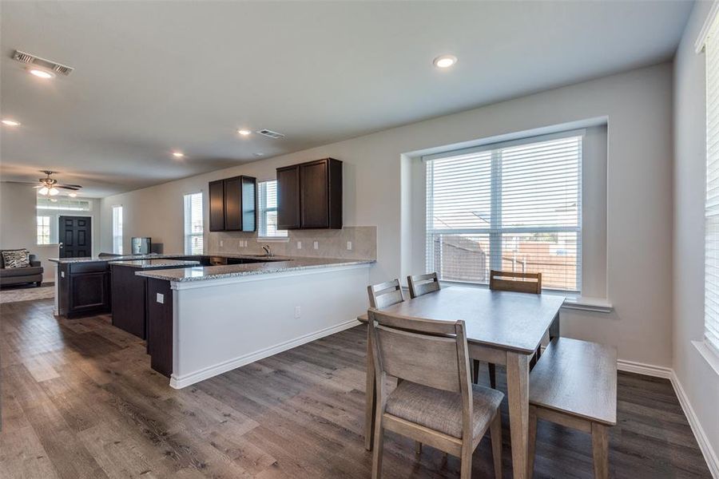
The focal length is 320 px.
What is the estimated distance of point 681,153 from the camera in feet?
7.50

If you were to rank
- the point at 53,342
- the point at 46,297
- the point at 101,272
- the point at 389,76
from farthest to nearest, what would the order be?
the point at 46,297
the point at 101,272
the point at 53,342
the point at 389,76

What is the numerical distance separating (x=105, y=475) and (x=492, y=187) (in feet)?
12.7

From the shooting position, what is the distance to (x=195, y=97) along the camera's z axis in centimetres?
318

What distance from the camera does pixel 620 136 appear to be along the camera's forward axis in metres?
2.75

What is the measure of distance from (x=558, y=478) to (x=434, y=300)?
111 centimetres

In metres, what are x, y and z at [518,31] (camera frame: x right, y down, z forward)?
(1.09, -1.43, 2.19)

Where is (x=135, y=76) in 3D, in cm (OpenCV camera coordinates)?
(-192, -140, 272)

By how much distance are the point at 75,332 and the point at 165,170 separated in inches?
144

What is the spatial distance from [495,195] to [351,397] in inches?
103

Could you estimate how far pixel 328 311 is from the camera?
12.8 ft

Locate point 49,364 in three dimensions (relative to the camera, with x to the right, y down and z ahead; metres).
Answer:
(-2.88, 1.16, 2.95)

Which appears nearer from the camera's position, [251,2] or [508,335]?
[508,335]

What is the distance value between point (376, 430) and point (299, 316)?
222 cm

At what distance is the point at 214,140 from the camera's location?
4602 millimetres

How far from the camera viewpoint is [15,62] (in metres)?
2.45

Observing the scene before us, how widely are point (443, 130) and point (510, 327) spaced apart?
274cm

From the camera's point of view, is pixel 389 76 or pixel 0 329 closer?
pixel 389 76

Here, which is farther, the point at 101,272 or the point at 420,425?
the point at 101,272

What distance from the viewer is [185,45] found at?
2.29 metres

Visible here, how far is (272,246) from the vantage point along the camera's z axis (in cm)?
564

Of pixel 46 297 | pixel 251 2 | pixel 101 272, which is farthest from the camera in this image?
pixel 46 297

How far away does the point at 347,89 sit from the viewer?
9.96ft
